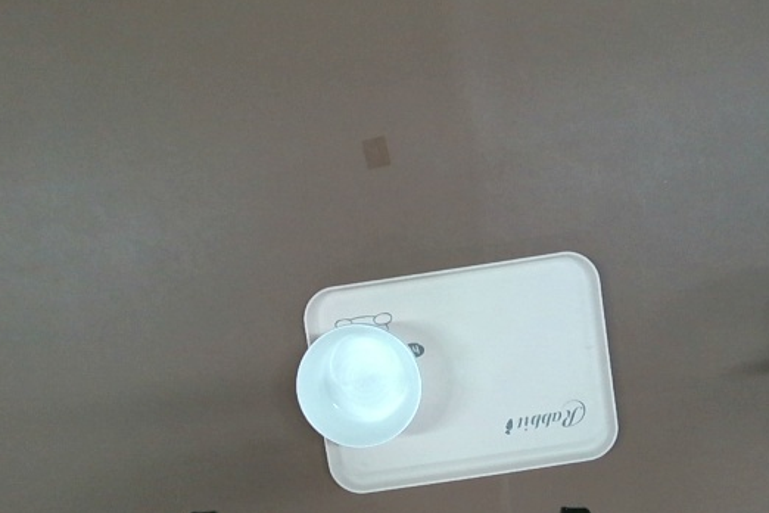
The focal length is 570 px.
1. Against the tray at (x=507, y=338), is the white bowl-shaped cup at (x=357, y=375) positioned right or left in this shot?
left
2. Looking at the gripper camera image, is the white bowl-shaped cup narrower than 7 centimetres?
no
